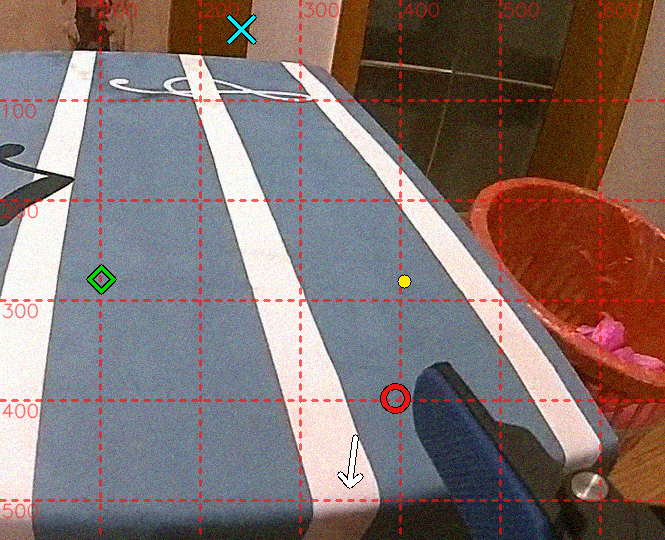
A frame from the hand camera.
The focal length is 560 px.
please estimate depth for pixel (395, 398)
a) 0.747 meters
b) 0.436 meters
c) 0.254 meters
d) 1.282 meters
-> c) 0.254 meters
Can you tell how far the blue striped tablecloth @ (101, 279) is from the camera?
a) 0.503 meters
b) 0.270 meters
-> b) 0.270 meters
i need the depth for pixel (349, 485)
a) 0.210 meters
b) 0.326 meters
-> a) 0.210 meters
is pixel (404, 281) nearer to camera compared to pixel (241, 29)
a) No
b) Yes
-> b) Yes
